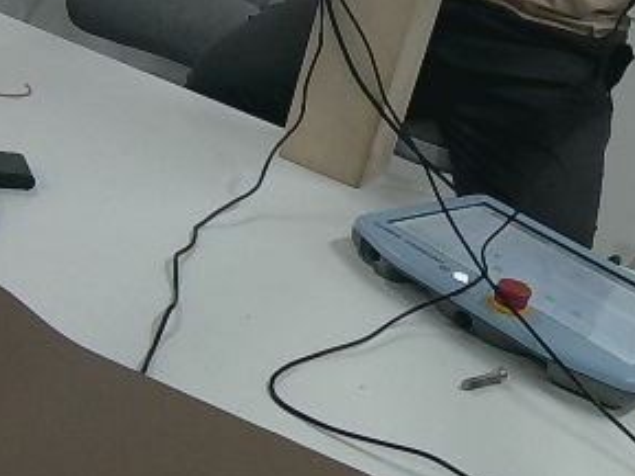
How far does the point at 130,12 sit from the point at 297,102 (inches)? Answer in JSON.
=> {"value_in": 52.5}
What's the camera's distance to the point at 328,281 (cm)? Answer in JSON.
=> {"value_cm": 84.4}
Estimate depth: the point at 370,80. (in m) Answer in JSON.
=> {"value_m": 1.029}
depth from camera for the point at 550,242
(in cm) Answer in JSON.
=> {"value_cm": 98.1}
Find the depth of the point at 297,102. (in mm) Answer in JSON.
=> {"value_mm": 1058}
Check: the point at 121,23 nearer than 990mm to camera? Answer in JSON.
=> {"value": false}
